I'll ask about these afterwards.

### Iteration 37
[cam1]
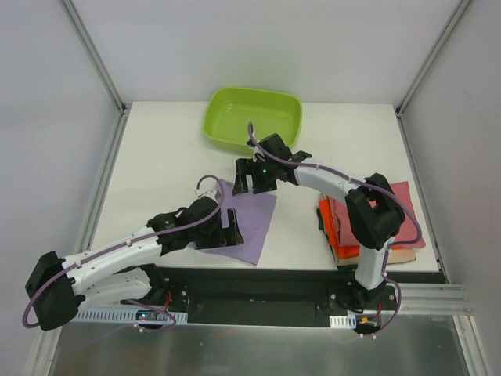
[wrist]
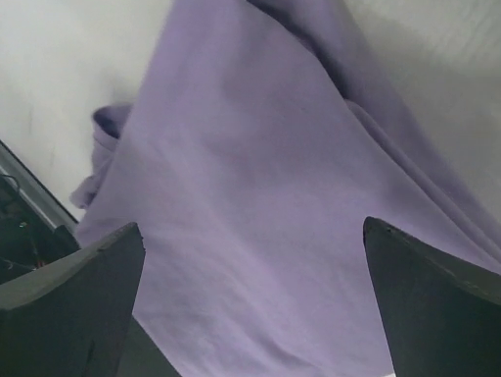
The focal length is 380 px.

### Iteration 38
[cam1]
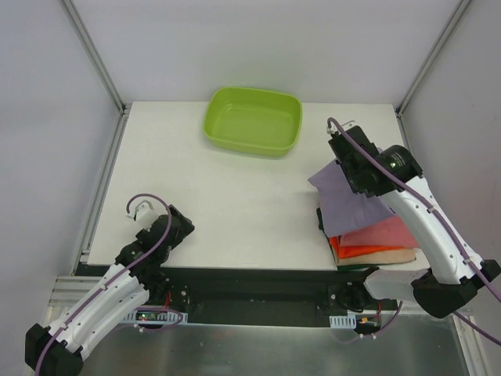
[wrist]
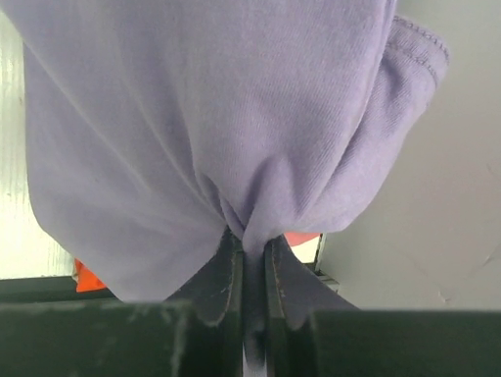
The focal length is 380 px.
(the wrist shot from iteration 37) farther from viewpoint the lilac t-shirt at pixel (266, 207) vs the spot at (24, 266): The spot at (24, 266).
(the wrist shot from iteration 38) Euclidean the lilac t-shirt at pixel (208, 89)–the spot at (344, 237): 482 millimetres.
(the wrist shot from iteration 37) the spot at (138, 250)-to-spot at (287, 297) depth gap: 95 millimetres.
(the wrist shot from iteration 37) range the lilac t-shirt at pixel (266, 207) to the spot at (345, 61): 92 millimetres.
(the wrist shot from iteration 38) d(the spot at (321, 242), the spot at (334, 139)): 501 millimetres.
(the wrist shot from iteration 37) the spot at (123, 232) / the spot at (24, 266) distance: 341 millimetres.
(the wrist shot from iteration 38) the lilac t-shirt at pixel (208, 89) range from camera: 121 millimetres.
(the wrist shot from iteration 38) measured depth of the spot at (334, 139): 120 millimetres.
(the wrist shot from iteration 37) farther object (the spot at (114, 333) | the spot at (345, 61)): The spot at (345, 61).
